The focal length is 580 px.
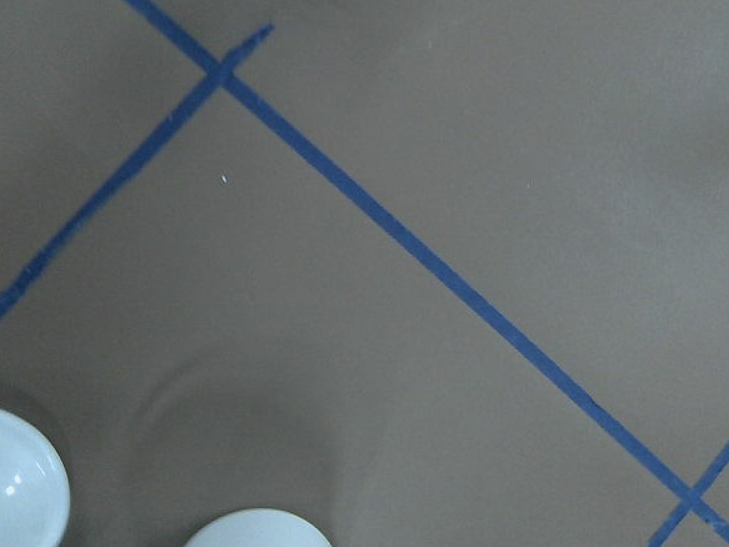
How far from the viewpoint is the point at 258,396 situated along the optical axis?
31.4cm

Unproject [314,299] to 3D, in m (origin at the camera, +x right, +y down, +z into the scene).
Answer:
(-0.027, 0.014, 0.314)

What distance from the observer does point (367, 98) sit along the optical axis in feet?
1.02

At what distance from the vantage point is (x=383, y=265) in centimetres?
31.9

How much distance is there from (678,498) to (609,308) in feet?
0.42

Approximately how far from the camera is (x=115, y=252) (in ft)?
0.98

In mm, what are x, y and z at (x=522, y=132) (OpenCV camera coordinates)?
(88, -79, 325)

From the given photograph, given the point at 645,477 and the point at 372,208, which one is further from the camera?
the point at 645,477

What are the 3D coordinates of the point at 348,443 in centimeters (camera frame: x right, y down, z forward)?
(-0.9, 9.4, 32.3)

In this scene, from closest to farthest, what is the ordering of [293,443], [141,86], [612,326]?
[141,86], [293,443], [612,326]

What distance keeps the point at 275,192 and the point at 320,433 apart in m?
0.13

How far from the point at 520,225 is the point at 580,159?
0.168ft

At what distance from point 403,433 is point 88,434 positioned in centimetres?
16.8

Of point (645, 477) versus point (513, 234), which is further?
point (645, 477)

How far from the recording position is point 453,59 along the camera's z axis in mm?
317

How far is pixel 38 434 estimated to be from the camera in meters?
0.29

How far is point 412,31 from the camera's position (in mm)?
313

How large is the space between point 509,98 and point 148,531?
0.31 metres

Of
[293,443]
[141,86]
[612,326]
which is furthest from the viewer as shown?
[612,326]

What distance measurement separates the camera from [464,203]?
12.70 inches

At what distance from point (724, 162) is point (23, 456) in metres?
0.42

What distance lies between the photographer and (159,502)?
1.018 feet

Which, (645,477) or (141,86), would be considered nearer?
(141,86)
